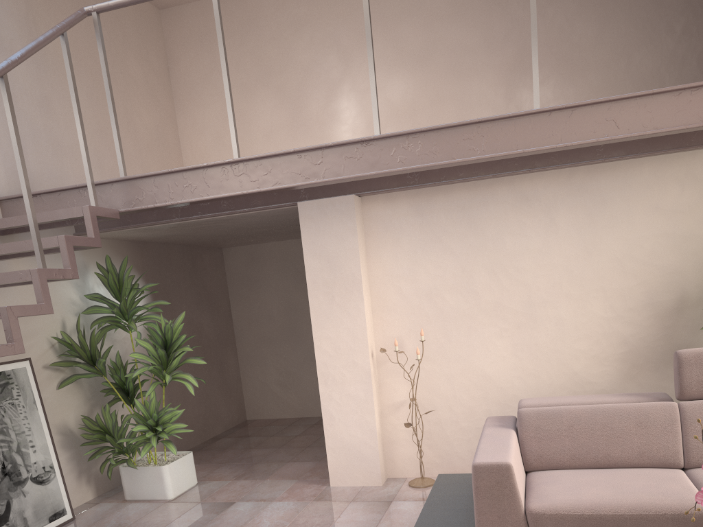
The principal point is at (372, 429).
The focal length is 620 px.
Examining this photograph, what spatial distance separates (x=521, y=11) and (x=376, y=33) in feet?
4.21

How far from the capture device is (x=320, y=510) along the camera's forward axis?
4.17m

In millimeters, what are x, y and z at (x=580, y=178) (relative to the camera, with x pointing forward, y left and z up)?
(3921, -1310, 1582)

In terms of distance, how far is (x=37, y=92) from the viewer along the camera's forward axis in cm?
454

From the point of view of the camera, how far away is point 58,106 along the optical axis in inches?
186

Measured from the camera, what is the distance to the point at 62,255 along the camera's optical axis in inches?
138

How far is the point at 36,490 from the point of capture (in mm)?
4173

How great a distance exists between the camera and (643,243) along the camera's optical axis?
12.9 feet

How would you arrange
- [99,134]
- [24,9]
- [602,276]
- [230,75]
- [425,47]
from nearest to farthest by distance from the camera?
[602,276] → [24,9] → [99,134] → [425,47] → [230,75]

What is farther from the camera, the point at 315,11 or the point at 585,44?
the point at 315,11

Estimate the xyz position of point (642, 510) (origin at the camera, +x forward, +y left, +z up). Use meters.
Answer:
(2.70, -1.17, -0.35)

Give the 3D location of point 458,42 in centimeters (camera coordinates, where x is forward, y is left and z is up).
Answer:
(553, -76, 344)

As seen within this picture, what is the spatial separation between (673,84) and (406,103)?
227 cm

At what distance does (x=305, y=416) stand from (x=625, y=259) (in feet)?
14.0

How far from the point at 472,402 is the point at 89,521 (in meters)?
2.84

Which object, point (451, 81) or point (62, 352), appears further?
point (451, 81)

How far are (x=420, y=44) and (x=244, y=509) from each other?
443 centimetres

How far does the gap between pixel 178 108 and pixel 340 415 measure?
13.1ft

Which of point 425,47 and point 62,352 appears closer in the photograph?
point 62,352

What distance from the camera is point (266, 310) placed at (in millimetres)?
7190

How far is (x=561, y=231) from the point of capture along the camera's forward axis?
13.2 ft

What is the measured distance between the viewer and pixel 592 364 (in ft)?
13.7

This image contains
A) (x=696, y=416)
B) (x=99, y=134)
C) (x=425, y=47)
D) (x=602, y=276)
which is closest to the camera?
(x=696, y=416)
